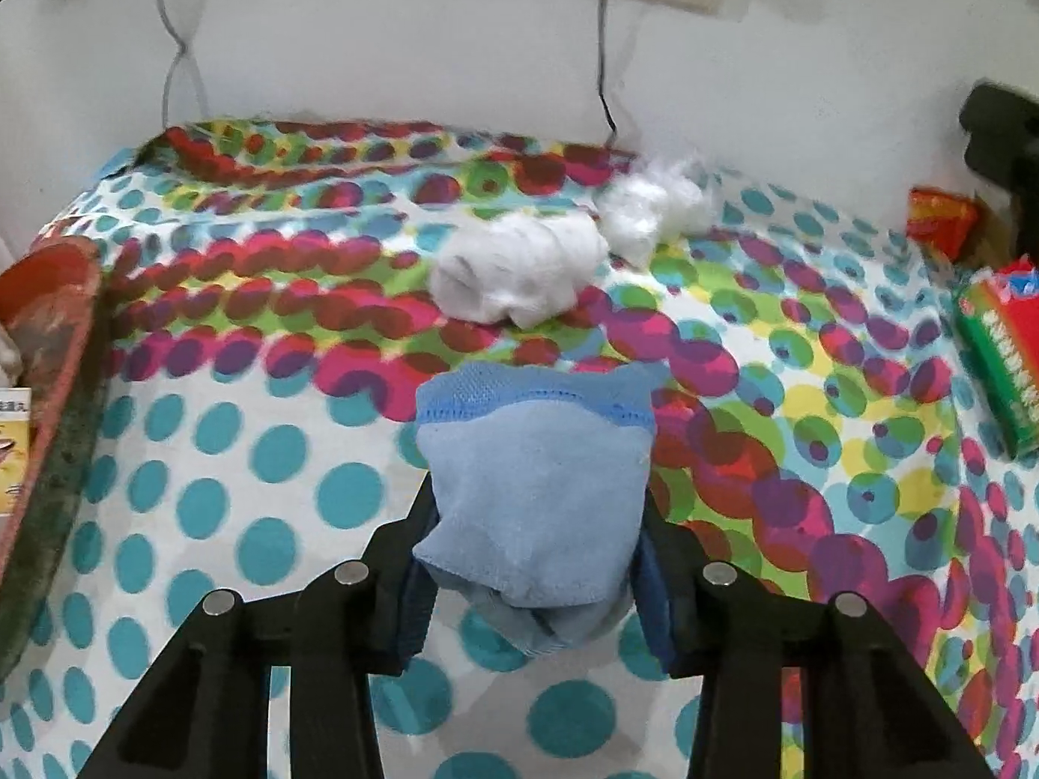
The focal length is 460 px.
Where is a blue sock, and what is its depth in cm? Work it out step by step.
Pixel: (537, 459)
Edges: (438, 507), (641, 510)
Apparent size = sqrt((641 - 438)^2 + (510 - 507)^2) = 203 px
Real size ≈ 4.2 cm
Distance = focal length * real size / apparent size = 460 * 4.2 / 203 = 9.5 cm
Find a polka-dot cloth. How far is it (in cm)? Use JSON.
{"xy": [828, 442], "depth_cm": 15.8}
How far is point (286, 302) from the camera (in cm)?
19.6
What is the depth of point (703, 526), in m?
0.138
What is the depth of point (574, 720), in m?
0.101
